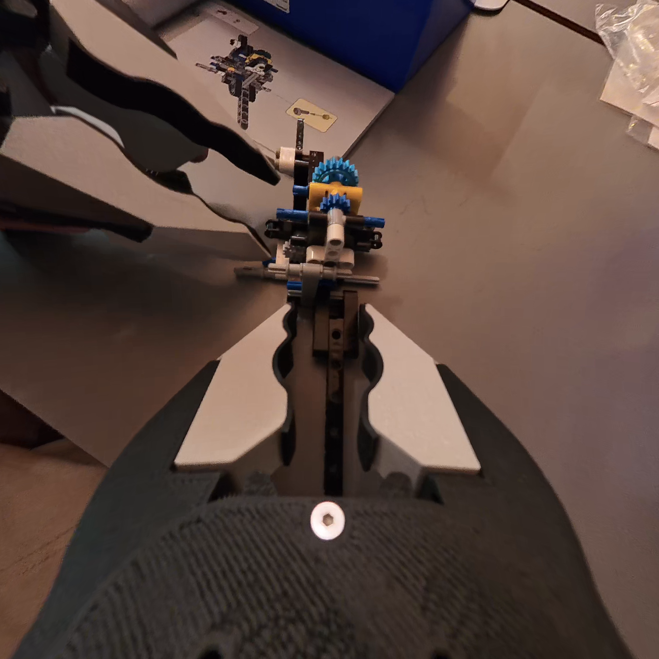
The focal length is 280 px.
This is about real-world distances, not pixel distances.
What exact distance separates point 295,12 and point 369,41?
7.1 cm

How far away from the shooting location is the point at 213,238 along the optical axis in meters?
0.128

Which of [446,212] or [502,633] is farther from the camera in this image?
[446,212]

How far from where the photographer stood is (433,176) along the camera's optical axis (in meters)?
0.213

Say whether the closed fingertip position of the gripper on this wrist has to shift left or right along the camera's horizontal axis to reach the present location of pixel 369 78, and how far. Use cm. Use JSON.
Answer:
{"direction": "right", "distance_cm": 3.5}

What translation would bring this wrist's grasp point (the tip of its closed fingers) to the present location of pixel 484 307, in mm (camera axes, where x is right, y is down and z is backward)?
(101, 0, -28)

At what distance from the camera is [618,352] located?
0.594 ft

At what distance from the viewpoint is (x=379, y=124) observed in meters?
0.225

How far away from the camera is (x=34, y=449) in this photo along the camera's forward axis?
5.33 inches

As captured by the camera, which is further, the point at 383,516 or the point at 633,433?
the point at 633,433

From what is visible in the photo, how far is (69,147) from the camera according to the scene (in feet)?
0.298

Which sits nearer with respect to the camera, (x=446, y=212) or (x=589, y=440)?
(x=589, y=440)

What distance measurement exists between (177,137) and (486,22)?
0.375m

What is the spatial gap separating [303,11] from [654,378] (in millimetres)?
374

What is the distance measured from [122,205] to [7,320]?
107 mm

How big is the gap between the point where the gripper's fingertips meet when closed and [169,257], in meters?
0.099

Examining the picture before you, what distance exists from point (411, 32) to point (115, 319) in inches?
10.93

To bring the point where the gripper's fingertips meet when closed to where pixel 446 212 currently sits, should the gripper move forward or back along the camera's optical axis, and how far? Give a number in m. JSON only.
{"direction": "forward", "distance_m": 0.051}

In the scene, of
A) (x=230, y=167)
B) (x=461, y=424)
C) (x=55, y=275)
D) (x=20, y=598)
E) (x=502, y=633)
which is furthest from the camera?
(x=230, y=167)

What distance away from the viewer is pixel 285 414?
0.244 ft

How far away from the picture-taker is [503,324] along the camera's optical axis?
178mm

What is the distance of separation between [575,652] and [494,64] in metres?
0.409

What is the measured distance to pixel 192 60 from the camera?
0.216m

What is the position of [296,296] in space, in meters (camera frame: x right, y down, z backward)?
(-0.019, -0.019, -0.160)

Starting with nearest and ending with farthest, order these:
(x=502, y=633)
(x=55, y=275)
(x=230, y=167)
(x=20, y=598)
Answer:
1. (x=502, y=633)
2. (x=20, y=598)
3. (x=55, y=275)
4. (x=230, y=167)

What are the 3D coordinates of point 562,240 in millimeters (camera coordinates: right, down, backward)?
(175, -67, -208)

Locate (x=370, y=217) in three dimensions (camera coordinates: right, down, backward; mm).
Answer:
(22, -58, -144)
